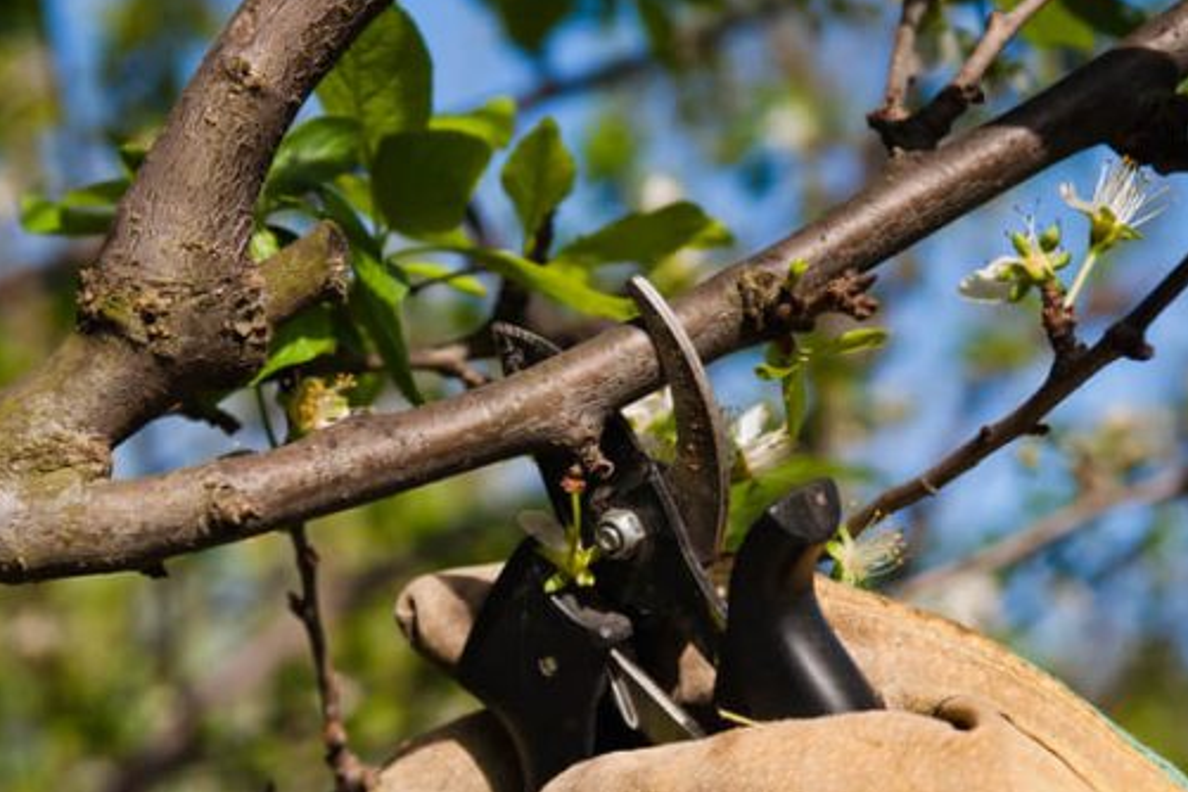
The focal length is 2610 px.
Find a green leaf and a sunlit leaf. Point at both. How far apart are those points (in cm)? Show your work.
Green leaf: at (648, 235), depth ≈ 62.2 cm
Sunlit leaf: at (382, 79), depth ≈ 59.2 cm
Difference in the image plane ≈ 6.8 cm
Depth difference = 62.2 - 59.2 = 3.0 cm
Straight-line distance = √(difference in the image plane² + depth difference²) = √(6.8² + 3.0²) = 7.4 cm
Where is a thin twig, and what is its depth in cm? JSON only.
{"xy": [326, 669], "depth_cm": 64.2}
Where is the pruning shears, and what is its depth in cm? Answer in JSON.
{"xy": [622, 698], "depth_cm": 56.8}
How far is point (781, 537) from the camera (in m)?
0.521
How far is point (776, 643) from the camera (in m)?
0.537
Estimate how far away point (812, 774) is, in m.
0.516
